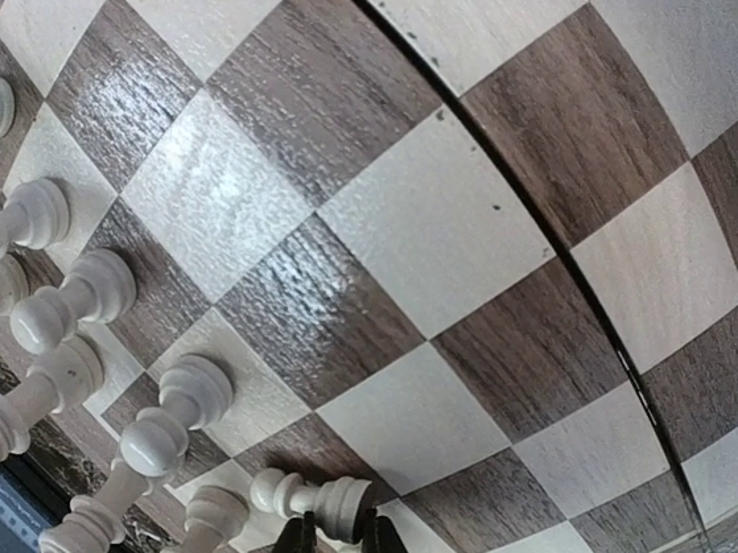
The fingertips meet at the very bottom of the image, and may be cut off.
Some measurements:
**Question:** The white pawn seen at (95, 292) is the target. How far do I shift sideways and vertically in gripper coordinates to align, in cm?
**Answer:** 5 centimetres to the left, then 5 centimetres up

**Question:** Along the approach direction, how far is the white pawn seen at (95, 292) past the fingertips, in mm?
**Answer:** 14 millimetres

